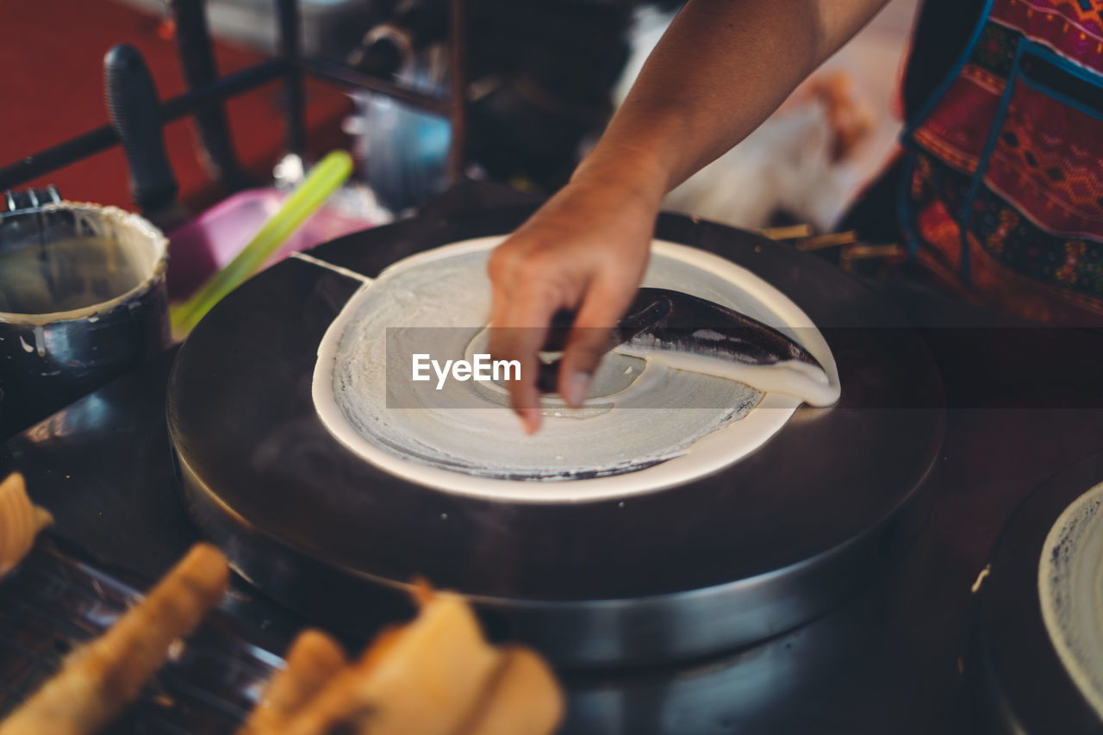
How far away does the round cooking griddle near (554, 550) sit from the point where this was shot?
0.483 m

How far away does the spot at (805, 455) sit from the point where this was shot?
0.535 m

How far away does the black handle near (139, 127) sit from the point where this was shot?
0.781 m

How far away does the spot at (1099, 416) sit from the point where this was shot?
0.616 m

How far away does the spot at (335, 258) sit from the point where this was shot?
0.677 m

How far away does the spot at (987, 383) sit from the point where this was shot?
0.636 m

